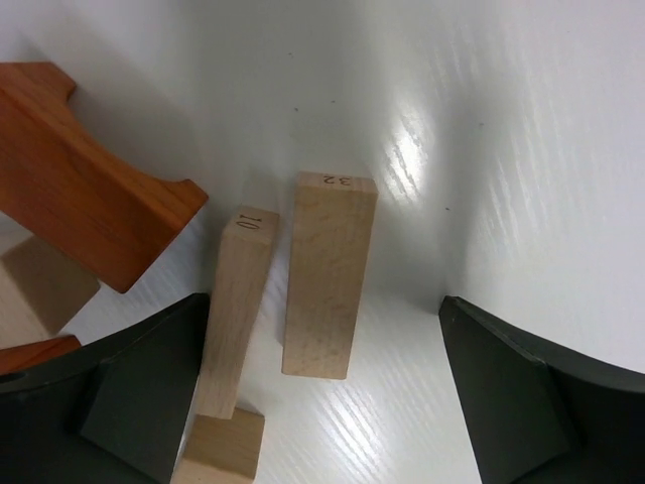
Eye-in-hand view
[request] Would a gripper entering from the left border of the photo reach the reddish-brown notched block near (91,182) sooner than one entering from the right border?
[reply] yes
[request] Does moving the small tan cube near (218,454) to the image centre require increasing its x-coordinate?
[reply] yes
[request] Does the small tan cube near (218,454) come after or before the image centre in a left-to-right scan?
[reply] before
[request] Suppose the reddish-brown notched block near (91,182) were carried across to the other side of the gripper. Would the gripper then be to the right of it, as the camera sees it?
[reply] no
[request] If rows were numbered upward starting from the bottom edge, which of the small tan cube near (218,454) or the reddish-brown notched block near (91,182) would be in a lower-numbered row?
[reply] the small tan cube
